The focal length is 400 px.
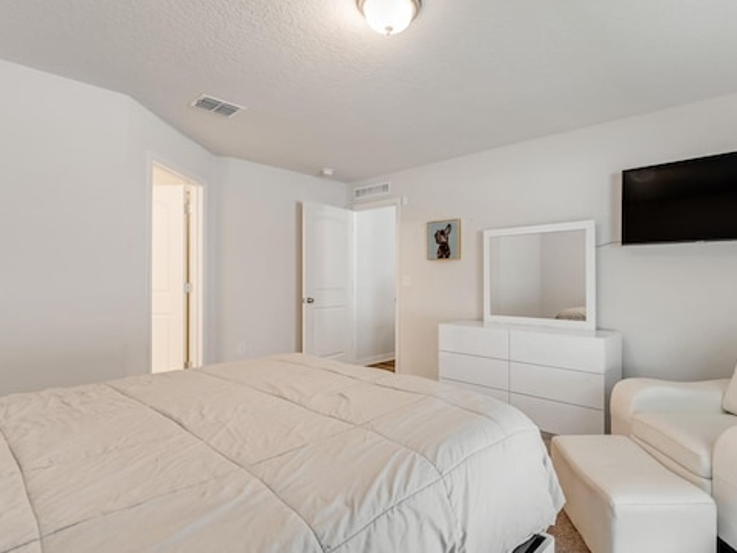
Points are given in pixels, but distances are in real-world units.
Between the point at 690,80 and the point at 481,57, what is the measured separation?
1.37 metres

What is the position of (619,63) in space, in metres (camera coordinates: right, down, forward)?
(1.43, -1.21, 2.11)

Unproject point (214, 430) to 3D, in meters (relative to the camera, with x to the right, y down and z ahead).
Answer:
(-0.45, 0.46, 1.24)

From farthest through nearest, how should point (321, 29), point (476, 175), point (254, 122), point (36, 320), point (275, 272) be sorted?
point (275, 272) > point (476, 175) > point (254, 122) > point (36, 320) > point (321, 29)

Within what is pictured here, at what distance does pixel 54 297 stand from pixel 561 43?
3223 millimetres

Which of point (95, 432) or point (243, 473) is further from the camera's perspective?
point (95, 432)

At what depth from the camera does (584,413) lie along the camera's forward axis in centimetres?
267

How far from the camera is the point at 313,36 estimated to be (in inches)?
79.7

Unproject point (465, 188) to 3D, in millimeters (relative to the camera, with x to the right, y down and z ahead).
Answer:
(1002, -885, 3916)

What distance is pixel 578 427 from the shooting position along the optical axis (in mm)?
2693

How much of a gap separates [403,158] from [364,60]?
1.90m

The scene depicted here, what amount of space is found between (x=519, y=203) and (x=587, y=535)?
264 cm

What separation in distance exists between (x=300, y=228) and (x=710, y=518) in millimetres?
4232

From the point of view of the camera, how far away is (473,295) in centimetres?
387

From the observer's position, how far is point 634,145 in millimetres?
2813

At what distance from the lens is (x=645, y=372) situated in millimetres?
2745

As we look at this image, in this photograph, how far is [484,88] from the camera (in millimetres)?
2484

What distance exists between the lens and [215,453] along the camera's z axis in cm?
108

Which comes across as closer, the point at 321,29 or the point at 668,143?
the point at 321,29

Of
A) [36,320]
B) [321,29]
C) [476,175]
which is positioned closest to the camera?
[321,29]

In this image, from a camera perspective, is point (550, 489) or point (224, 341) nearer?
point (550, 489)

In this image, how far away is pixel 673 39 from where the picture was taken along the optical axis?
1858 millimetres

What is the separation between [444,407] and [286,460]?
22.5 inches
